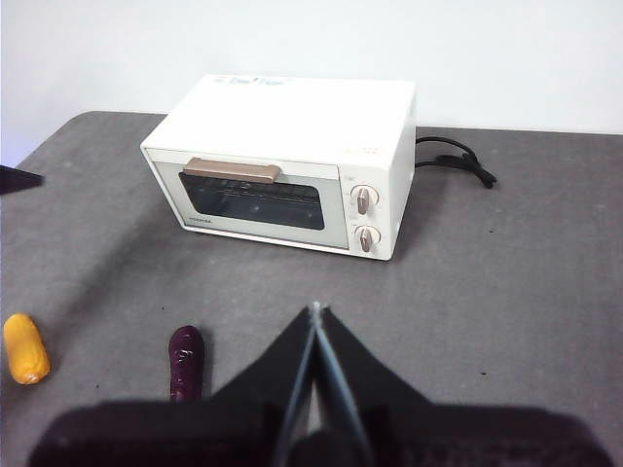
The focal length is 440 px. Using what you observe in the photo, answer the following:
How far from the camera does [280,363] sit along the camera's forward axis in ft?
0.304

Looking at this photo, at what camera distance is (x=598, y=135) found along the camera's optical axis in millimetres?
839

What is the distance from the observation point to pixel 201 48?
927 millimetres

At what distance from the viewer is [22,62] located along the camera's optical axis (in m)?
1.080

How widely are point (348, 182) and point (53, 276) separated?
0.536 meters

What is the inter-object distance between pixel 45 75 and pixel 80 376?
837mm

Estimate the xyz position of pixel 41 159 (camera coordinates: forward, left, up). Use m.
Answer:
(1.000, 0.630, 0.166)

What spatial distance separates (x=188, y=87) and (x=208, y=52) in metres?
0.115

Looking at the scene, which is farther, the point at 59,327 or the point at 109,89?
the point at 109,89

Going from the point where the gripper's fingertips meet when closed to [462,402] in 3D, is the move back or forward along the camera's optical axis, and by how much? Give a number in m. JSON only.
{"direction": "forward", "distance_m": 0.394}

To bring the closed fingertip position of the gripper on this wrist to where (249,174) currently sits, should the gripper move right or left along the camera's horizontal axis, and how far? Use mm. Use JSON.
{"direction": "left", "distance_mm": 90}

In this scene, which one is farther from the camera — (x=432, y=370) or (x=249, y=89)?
(x=249, y=89)

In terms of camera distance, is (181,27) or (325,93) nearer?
(325,93)

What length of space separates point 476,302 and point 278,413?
0.597m

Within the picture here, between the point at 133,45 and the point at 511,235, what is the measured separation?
0.863 m

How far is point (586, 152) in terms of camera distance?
2.661 ft

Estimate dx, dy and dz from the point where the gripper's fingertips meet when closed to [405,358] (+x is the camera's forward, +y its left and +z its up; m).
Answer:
(0.440, -0.112, -0.139)

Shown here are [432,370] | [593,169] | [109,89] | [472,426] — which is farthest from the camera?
[109,89]

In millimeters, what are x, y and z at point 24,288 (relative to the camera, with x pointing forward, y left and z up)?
(732, 489, -93)

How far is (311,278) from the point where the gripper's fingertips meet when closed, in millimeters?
549

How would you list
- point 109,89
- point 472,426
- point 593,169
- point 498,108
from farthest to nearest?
point 109,89 → point 498,108 → point 593,169 → point 472,426

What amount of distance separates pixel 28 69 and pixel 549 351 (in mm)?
1272

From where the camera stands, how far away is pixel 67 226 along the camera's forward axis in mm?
829

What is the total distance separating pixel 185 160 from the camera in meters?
0.623

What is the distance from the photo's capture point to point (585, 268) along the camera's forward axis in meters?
0.637

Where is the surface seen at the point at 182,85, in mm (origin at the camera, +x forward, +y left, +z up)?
(1009, 313, 338)

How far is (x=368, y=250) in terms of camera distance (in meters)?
0.632
